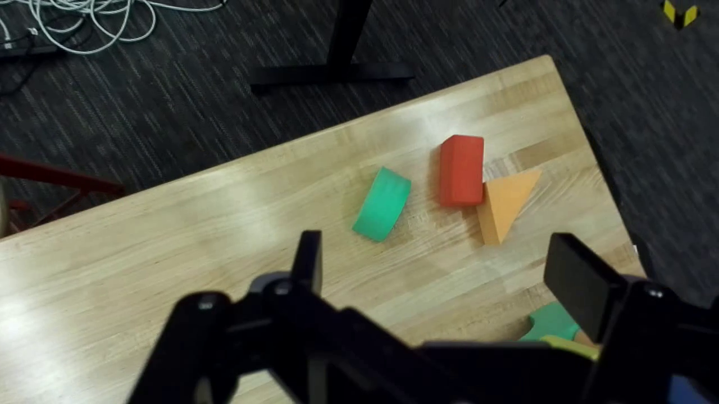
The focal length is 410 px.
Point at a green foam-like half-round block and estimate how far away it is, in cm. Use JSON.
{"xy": [383, 205], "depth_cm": 43.6}
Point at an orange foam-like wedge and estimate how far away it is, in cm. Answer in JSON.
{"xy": [508, 198], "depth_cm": 46.2}
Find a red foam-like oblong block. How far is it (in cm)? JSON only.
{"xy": [462, 171], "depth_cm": 45.4}
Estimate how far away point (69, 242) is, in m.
0.415
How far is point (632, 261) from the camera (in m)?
0.526
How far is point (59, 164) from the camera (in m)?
1.324
